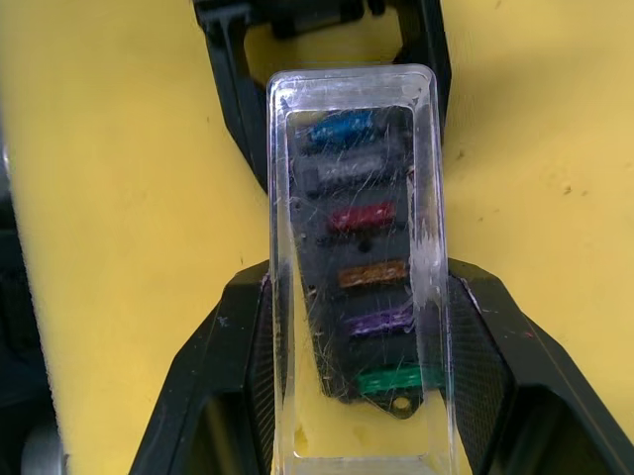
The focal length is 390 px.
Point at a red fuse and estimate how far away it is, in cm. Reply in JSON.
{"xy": [360, 218], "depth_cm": 9.7}
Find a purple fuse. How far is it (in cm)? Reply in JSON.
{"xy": [397, 319], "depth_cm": 9.6}
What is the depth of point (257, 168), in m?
0.12
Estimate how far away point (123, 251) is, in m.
0.15
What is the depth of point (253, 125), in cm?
12.2
